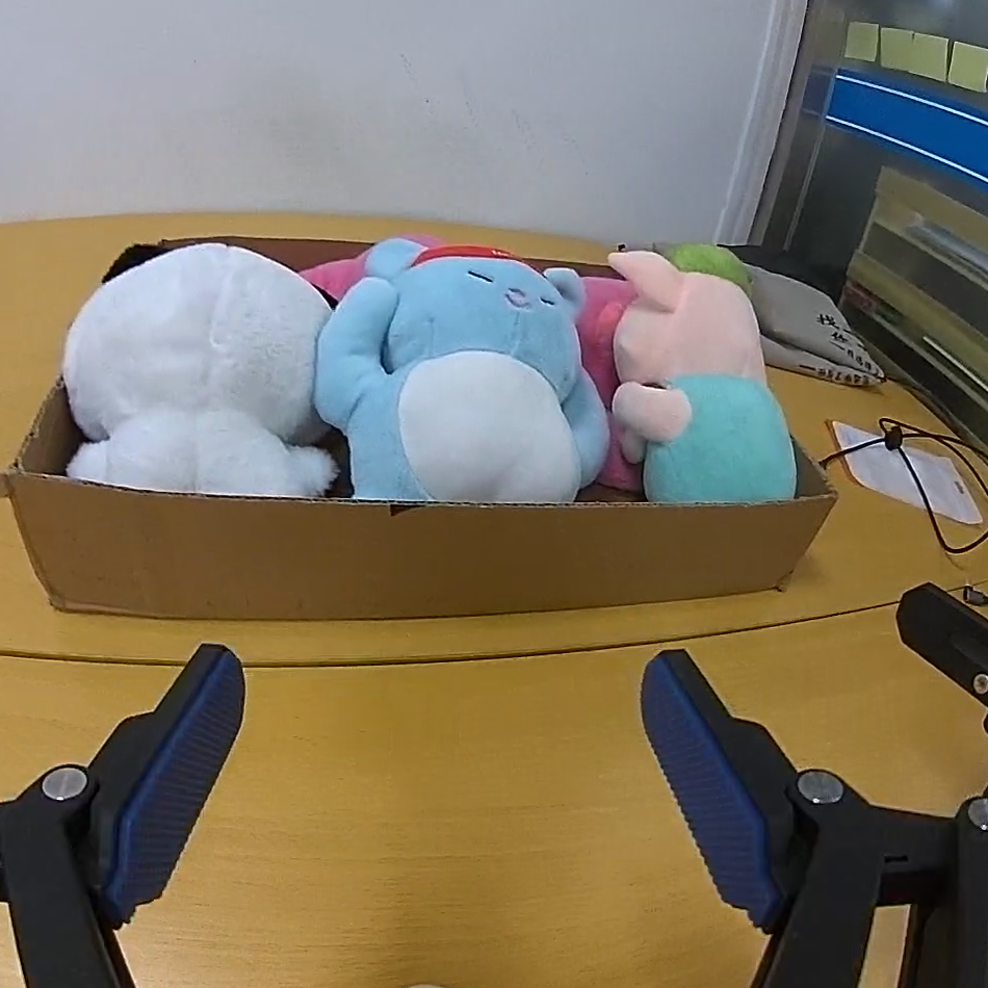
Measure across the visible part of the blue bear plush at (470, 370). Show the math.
True size ≈ 15.1 cm
Edges: (316, 369), (585, 372)
Apparent size = sqrt((585 - 316)^2 + (372 - 369)^2) = 269 px
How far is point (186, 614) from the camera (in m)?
0.30
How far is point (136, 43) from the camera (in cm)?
67.2
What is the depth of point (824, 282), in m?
0.95
